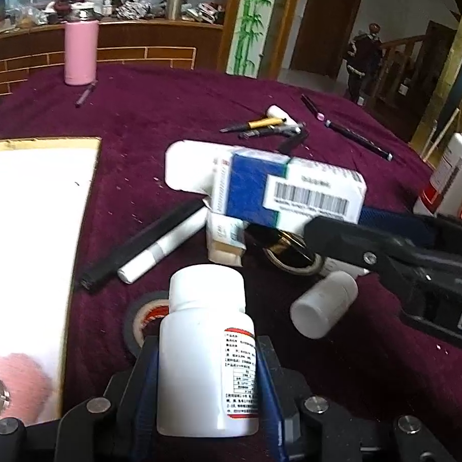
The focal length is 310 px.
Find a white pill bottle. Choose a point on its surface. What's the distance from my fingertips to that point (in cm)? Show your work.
Where the fingertips would meet: pixel (207, 344), depth ≈ 13.1 cm
White pill bottle: pixel (207, 349), depth ≈ 9.6 cm
Ahead = object depth - fingertip depth = 9.6 - 13.1 = -3.5 cm
Right of the fingertips ≈ 0.0 cm
Down from the fingertips ≈ -0.8 cm
Distance = sqrt(ahead^2 + right^2 + down^2) = sqrt((-3.5)^2 + 0.0^2 + (-0.8)^2) = 3.6 cm
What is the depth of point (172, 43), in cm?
102.1
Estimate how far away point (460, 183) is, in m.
0.300
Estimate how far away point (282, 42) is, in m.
1.101
